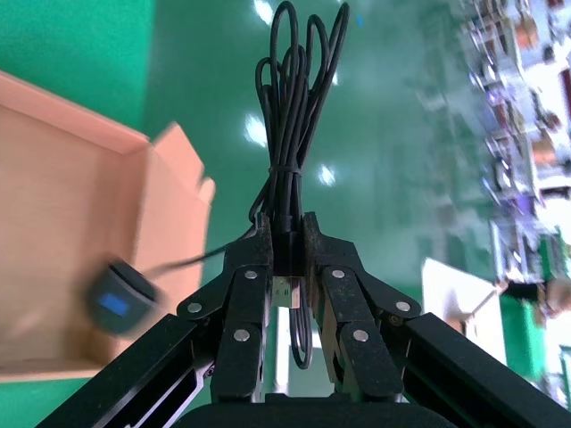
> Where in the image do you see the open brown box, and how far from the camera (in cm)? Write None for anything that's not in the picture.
13,206, 34 centimetres
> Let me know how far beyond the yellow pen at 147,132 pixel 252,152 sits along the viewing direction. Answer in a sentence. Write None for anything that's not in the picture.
None
